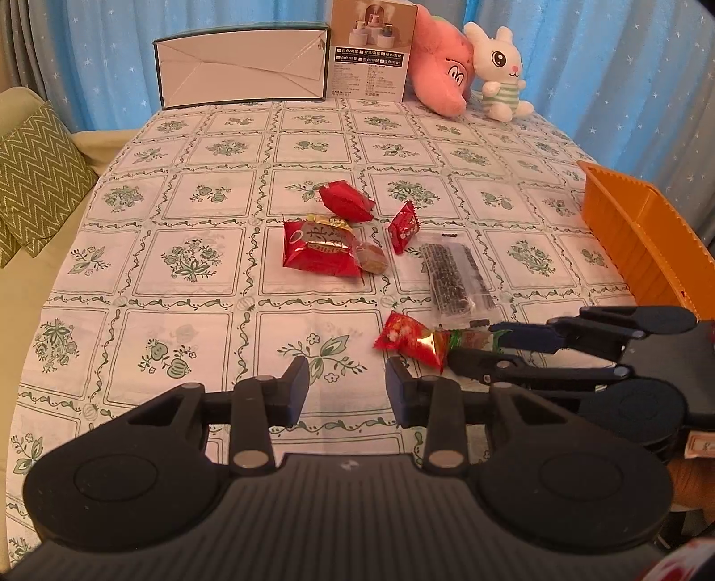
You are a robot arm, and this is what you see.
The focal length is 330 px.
- Calculate the distance from point 366,15 to the green candy at 474,338. (in centimetres) No need to be exact.
- Straight-line distance, point 366,15 to the green candy at 474,338: 49 cm.
- Calculate the distance from the small red candy at 414,341 to the white box at 244,67. (in centimetres) No need to be exact.
- Straight-line distance, the small red candy at 414,341 to the white box at 244,67: 47 cm.
- Calculate the distance from point 343,53 to point 338,326. (in centimetres) No need to be exact.
- Straight-line distance, point 343,53 to point 338,326: 45 cm.
- Calculate the distance from the printed carton at 371,49 to the pink plush at 443,74. (in centimetres) No need to be exact.
- Straight-line distance, the printed carton at 371,49 to the pink plush at 443,74: 13 cm.
- Calculate the distance from point 178,233 to the white bunny plush at 498,74. (in centimetres) No need to be exact.
- Straight-line distance, point 178,233 to the white bunny plush at 498,74: 55 cm.
- Calculate the distance from point 260,351 to point 103,363. (in centimetres) No need to be exact.
- Straight-line distance, point 260,351 to point 103,363: 12 cm.
